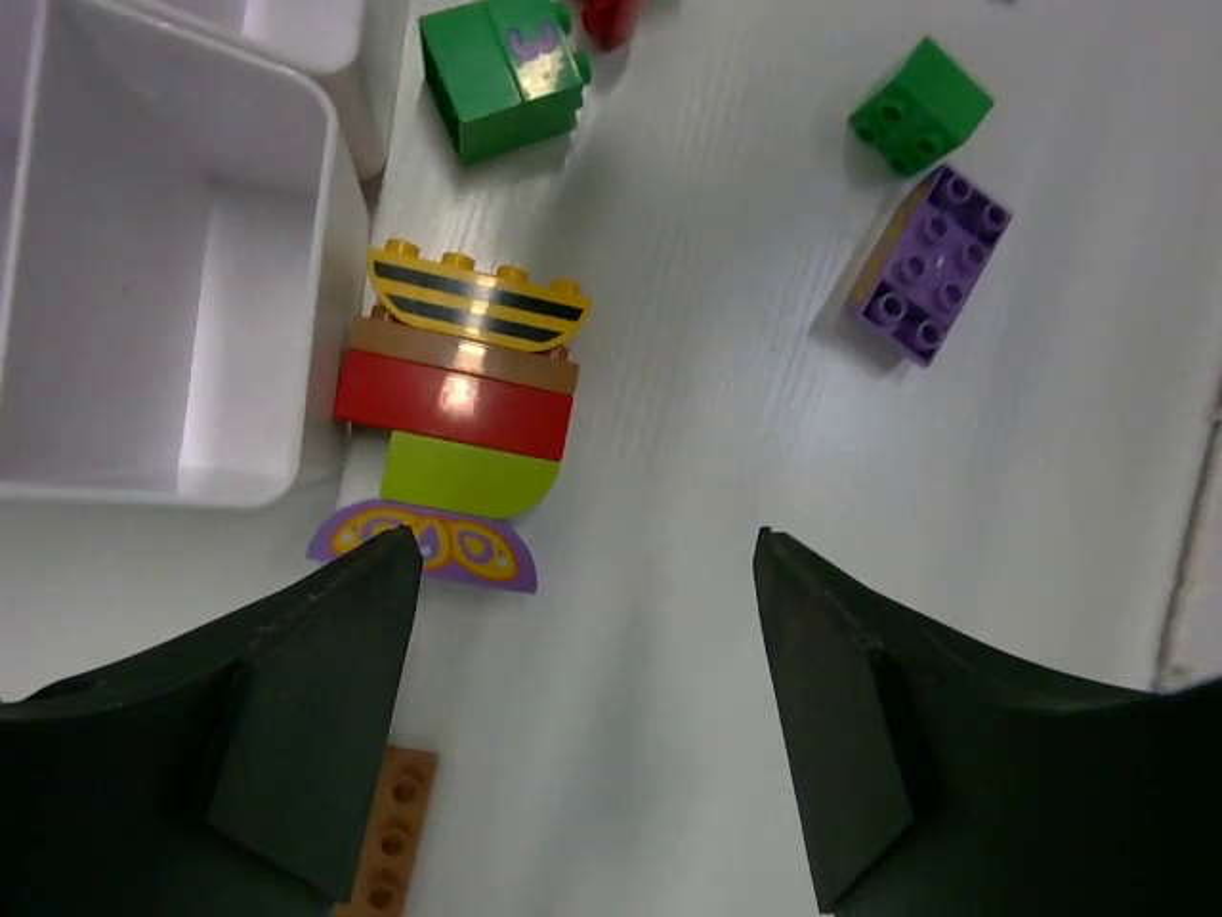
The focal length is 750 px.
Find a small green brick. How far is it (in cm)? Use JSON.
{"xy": [921, 107], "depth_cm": 23.7}
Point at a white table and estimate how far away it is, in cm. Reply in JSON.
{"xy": [669, 440], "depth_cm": 25.0}
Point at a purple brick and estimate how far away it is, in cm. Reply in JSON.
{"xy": [930, 262], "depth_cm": 24.9}
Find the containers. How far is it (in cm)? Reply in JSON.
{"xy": [172, 287], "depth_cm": 21.2}
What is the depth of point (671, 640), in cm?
25.0
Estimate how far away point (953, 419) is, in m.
0.27
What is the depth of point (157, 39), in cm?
14.7
